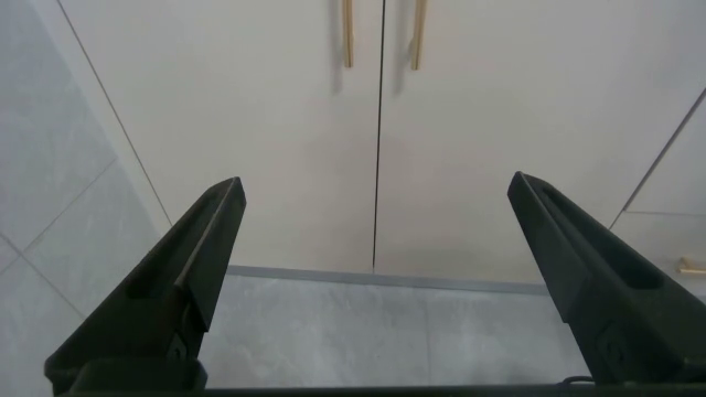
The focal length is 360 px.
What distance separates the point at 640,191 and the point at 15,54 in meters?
0.818

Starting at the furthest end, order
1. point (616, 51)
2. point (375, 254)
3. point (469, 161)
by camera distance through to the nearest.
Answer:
point (375, 254), point (469, 161), point (616, 51)

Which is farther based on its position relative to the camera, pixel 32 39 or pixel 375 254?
pixel 375 254

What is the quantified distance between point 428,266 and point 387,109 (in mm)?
333

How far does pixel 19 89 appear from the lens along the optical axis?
404 millimetres

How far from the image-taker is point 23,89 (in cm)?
40.9

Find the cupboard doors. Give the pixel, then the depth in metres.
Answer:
[276,131], 0.494 metres

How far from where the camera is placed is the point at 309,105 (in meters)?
0.462

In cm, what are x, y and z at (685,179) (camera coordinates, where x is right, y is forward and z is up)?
(46.3, 48.7, 3.4)

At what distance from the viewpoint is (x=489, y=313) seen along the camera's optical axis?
0.740m

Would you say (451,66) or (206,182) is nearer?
(451,66)

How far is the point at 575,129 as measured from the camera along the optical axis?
45.1 centimetres

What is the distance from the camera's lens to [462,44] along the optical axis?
15.48 inches

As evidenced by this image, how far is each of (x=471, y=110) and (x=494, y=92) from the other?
3.4 cm

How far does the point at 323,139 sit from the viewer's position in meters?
0.496

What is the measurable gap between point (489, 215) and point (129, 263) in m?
0.591

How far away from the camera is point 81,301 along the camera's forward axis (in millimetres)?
505

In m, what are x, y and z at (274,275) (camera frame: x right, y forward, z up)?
(-0.173, 0.794, -0.160)
